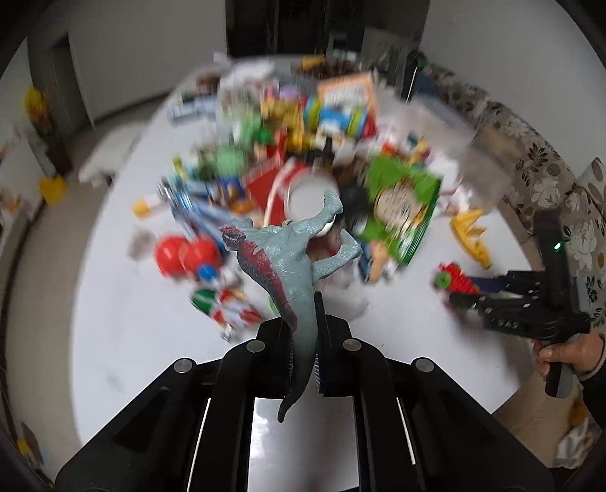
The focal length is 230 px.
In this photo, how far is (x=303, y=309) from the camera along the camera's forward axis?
3.90 inches

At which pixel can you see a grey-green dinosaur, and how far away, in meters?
(286, 260), 0.109 meters

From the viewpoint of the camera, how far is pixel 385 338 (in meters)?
0.24

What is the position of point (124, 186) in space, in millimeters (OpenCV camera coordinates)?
(-358, -125, 351)

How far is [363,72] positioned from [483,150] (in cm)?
47.1

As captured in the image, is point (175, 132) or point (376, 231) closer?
point (376, 231)

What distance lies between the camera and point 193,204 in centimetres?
24.6

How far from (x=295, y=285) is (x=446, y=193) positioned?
1.054ft

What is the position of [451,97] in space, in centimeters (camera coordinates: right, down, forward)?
(103.8, -107.3, 115.8)

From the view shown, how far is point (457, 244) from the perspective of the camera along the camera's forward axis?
32.5 cm

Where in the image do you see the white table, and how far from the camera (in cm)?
(125, 322), 21.5 cm

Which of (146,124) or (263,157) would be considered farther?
(146,124)

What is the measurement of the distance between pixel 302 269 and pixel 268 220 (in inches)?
5.78

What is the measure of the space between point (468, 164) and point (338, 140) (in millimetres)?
254

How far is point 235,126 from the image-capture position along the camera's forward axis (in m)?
0.33

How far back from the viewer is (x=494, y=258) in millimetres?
320

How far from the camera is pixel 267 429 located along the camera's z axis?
0.17 meters

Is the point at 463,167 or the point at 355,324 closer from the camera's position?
the point at 355,324

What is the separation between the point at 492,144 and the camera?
0.28 metres
